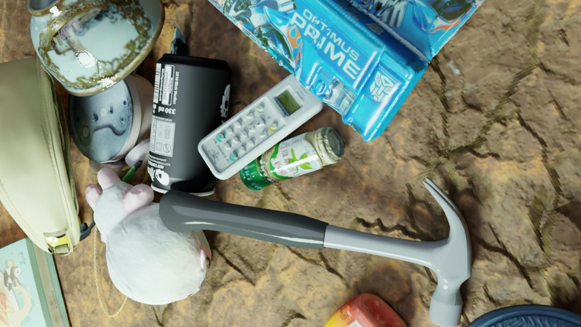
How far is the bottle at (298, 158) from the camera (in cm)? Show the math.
Endpoints: (240, 177), (342, 139)
Real size ≈ 11.1 cm
Apparent size = √((342 - 240)² + (177 - 139)²) = 109 px
Focal length ≈ 560 px
Distance = focal length × real size / apparent size = 560 × 11.1 / 109 = 57.0 cm
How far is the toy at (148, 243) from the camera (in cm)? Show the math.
Endpoints: (85, 190), (200, 288)
Real size ≈ 17.4 cm
Apparent size = √((200 - 85)² + (288 - 190)²) = 151 px
Distance = focal length × real size / apparent size = 560 × 17.4 / 151 = 64.5 cm
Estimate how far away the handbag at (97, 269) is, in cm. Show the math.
Endpoints: (92, 231), (124, 305)
Real size ≈ 10.6 cm
Apparent size = √((124 - 92)² + (305 - 231)²) = 81 px
Distance = focal length × real size / apparent size = 560 × 10.6 / 81 = 73.3 cm
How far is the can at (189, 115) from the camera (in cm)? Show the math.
Endpoints: (194, 56), (183, 191)
Real size ≈ 14.8 cm
Apparent size = √((194 - 183)² + (191 - 56)²) = 135 px
Distance = focal length × real size / apparent size = 560 × 14.8 / 135 = 61.4 cm
